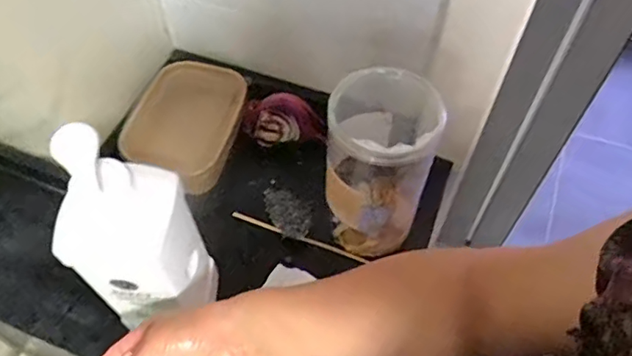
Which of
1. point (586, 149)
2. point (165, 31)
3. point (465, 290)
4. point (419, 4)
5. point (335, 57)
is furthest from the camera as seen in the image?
point (586, 149)

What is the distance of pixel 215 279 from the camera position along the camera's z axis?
1.755ft

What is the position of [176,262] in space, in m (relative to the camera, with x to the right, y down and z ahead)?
(-0.113, 0.068, 0.432)

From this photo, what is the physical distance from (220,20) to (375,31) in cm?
20.0

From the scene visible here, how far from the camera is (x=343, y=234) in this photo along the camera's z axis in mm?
596

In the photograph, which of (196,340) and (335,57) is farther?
(335,57)

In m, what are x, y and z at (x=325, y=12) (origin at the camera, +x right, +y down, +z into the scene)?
(0.010, -0.179, 0.578)

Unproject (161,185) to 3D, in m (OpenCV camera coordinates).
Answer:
(-0.118, 0.006, 0.405)

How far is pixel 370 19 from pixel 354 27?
2.4cm

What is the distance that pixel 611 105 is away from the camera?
1484 mm

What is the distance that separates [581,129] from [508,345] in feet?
4.280

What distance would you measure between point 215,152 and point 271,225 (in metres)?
0.111

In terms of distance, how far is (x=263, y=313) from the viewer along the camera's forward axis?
39.9 centimetres

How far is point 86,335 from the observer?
54.5 centimetres

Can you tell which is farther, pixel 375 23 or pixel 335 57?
pixel 335 57

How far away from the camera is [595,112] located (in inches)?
58.66

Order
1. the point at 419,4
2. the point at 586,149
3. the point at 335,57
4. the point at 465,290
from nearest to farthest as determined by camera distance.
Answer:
the point at 465,290 → the point at 419,4 → the point at 335,57 → the point at 586,149

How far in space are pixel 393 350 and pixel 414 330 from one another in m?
0.022

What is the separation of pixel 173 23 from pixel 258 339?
0.431 metres

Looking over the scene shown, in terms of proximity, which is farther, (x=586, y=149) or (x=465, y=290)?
(x=586, y=149)

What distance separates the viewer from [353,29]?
575mm

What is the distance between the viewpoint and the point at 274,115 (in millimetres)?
631

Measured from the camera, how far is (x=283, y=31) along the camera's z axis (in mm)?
622
